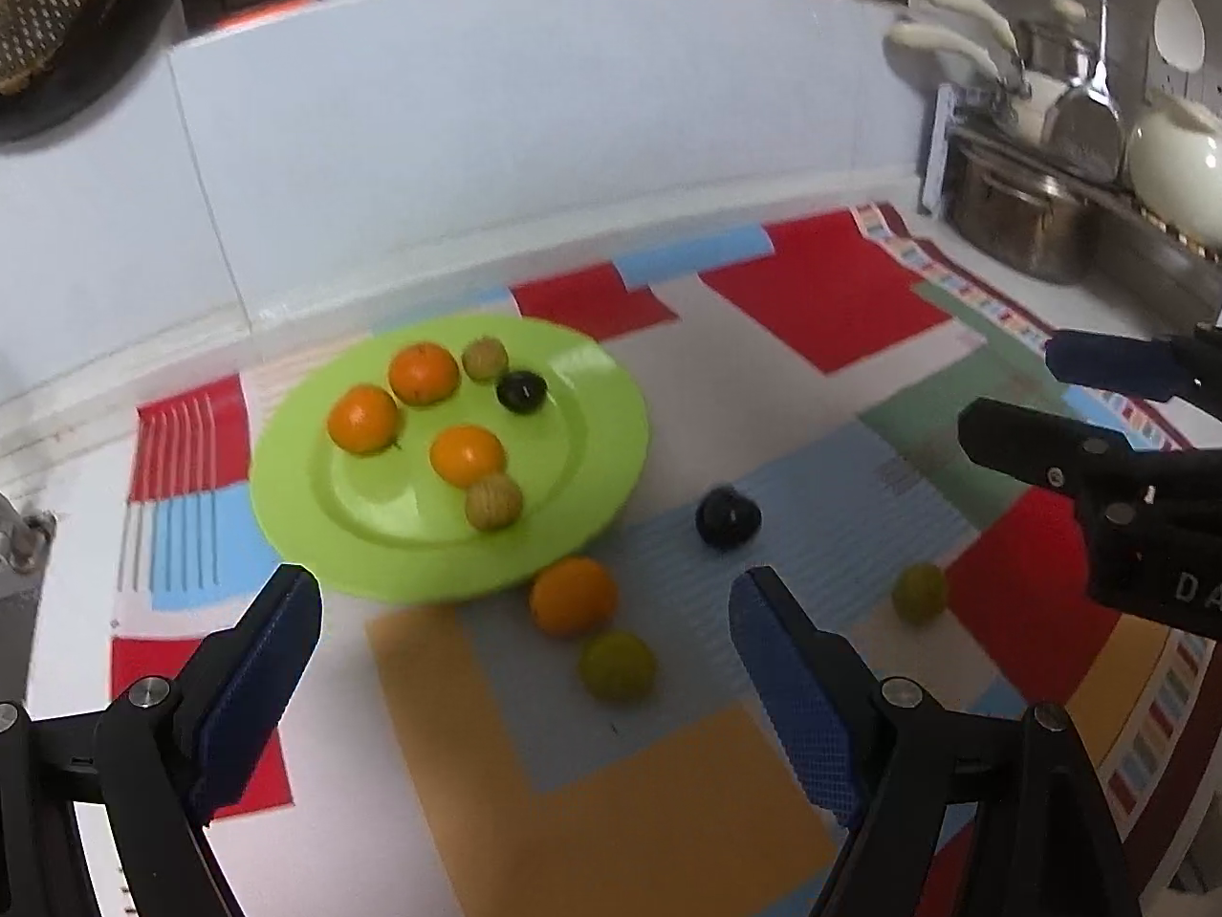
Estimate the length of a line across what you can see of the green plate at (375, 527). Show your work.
True size ≈ 21.0 cm
Opposite edges: (256, 517), (642, 400)
Size in the image = sqrt((642 - 256)^2 + (517 - 400)^2) = 403 px
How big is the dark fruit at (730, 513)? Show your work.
True size ≈ 2.7 cm
Opposite edges: (703, 541), (747, 498)
Size in the image = sqrt((747 - 703)^2 + (541 - 498)^2) = 62 px
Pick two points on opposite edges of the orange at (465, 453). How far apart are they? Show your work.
True size ≈ 3.4 cm
Opposite edges: (433, 469), (497, 439)
Size in the image = sqrt((497 - 433)^2 + (469 - 439)^2) = 71 px
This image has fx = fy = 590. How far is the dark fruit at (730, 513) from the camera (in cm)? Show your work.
Depth = focal length * true size / size in the image = 590 * 2.7 / 62 = 25.7 cm
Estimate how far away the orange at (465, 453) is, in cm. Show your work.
Depth = focal length * true size / size in the image = 590 * 3.4 / 71 = 28.3 cm
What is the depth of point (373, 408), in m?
0.304
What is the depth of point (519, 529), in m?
0.263
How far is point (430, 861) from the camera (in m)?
0.161
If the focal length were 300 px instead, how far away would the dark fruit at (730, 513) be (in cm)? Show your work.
Depth = focal length * true size / size in the image = 300 * 2.7 / 62 = 13.1 cm
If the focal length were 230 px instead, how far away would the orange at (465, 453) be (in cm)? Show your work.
Depth = focal length * true size / size in the image = 230 * 3.4 / 71 = 11.0 cm
